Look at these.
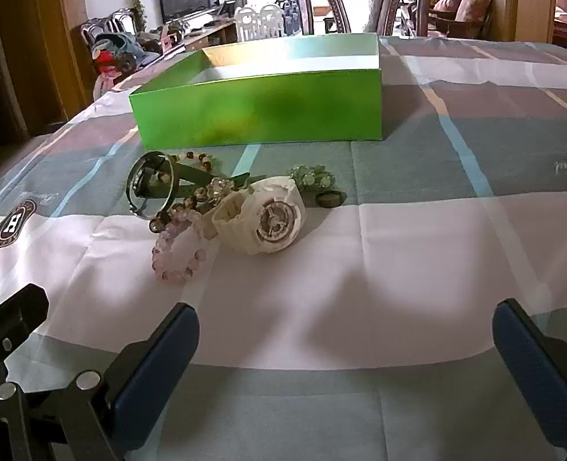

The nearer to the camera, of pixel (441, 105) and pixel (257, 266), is pixel (257, 266).
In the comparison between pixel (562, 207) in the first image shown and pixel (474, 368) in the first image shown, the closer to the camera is pixel (474, 368) in the first image shown.
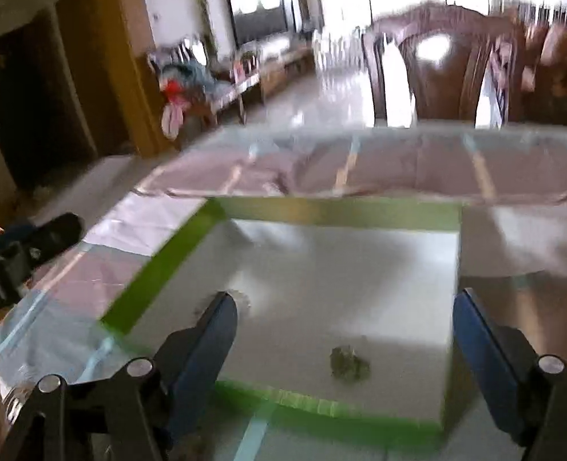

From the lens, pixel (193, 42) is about 333.2 centimeters away.
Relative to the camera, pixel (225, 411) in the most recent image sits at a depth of 26.3 centimeters.
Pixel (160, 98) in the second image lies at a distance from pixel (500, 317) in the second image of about 342.1 centimeters.
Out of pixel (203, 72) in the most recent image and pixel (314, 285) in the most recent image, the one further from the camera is pixel (203, 72) in the most recent image.
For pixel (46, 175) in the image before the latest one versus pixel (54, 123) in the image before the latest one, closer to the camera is pixel (46, 175) in the image before the latest one.
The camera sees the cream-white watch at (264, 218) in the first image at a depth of 21.8 centimeters.
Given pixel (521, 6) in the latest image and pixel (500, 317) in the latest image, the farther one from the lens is pixel (521, 6) in the latest image.
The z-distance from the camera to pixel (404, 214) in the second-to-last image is 24.2 centimeters.
